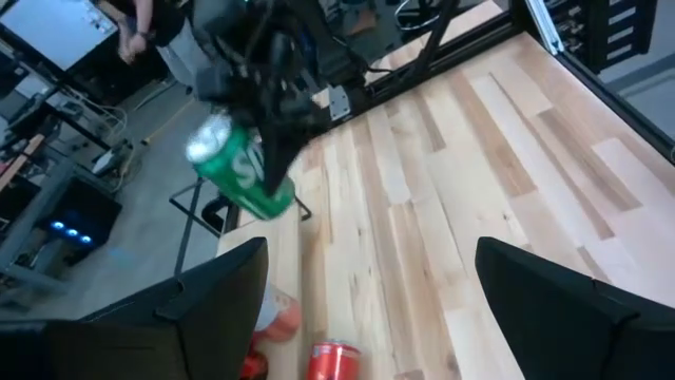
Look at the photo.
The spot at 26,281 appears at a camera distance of 2.64 m.
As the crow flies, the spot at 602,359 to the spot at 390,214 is 0.52 m.
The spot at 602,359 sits 0.06 m from the camera.
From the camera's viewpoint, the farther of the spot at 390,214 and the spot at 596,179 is the spot at 390,214.
